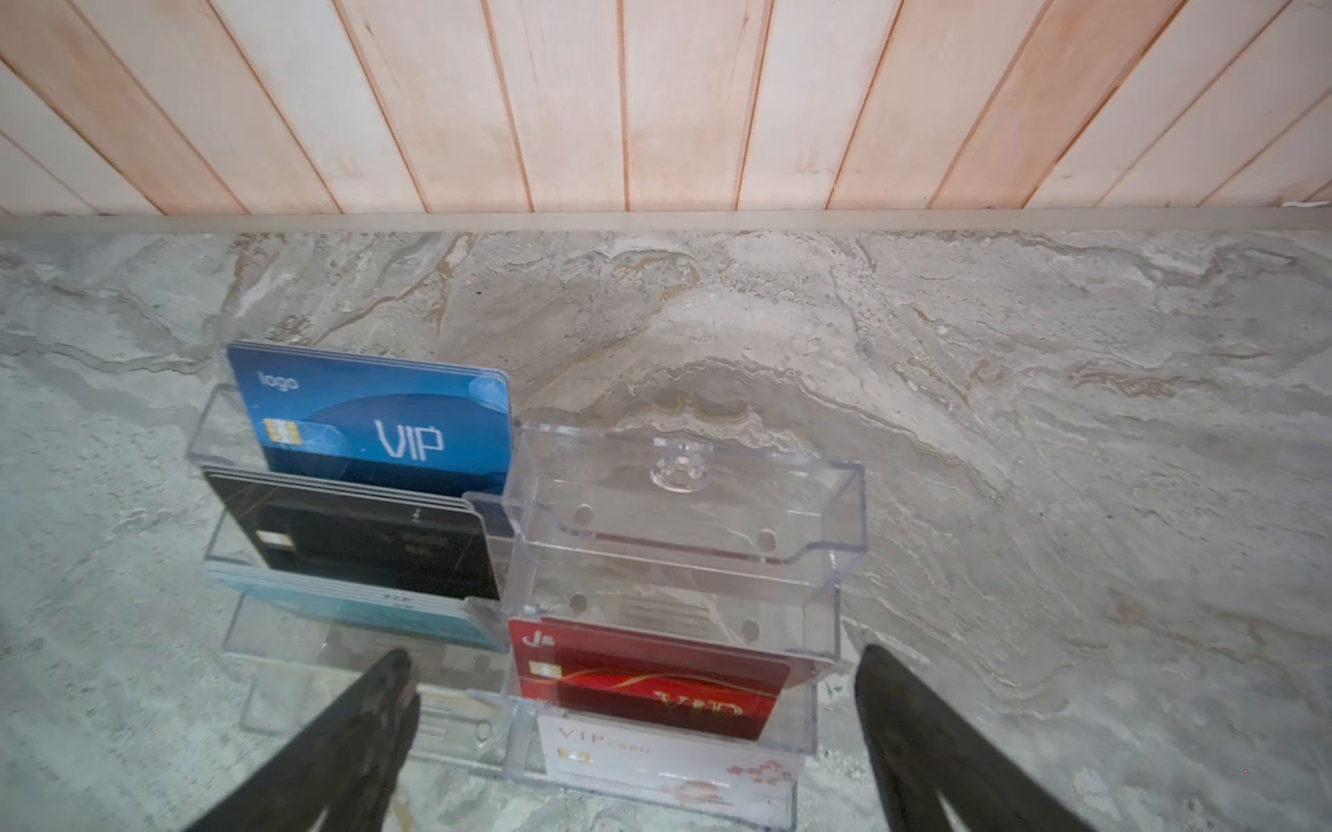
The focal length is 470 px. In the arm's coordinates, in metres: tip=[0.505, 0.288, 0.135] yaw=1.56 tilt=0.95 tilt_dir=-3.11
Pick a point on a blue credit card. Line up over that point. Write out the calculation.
Blue credit card: pixel (390, 423)
Spot straight below the gripper: (646, 669)
Error right in the picture ≈ -0.073 m
Error up in the picture ≈ 0.062 m
Picture right, in the arm's axes = (cos(yaw), sin(yaw)) = (cos(1.56), sin(1.56)) = (0.011, 1.000)
Picture up, in the arm's axes = (-sin(yaw), cos(yaw)) = (-1.000, 0.011)
Move = error right × picture right + error up × picture up = -0.073 × (0.011, 1.000) + 0.062 × (-1.000, 0.011) = (-0.063, -0.072) m
Target = tip + move = (0.505, 0.288) + (-0.063, -0.072) = (0.442, 0.216) m
Distance to move = √((-0.063)² + (-0.072)²) = 0.096 m
Lined up before the move (within 0.02 m)? 0.096 ≥ 0.02, so no
